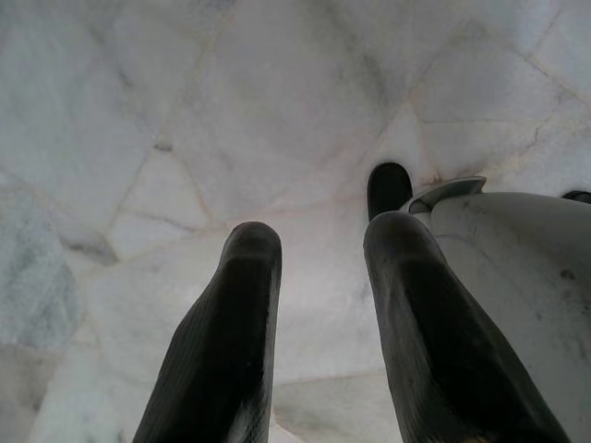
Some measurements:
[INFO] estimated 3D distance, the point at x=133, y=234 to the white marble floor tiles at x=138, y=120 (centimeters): 20.1
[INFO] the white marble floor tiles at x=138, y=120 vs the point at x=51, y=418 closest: white marble floor tiles at x=138, y=120
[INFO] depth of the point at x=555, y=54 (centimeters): 54.6
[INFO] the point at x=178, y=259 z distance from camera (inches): 26.4
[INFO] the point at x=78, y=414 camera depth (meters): 0.761
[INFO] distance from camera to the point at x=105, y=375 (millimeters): 735
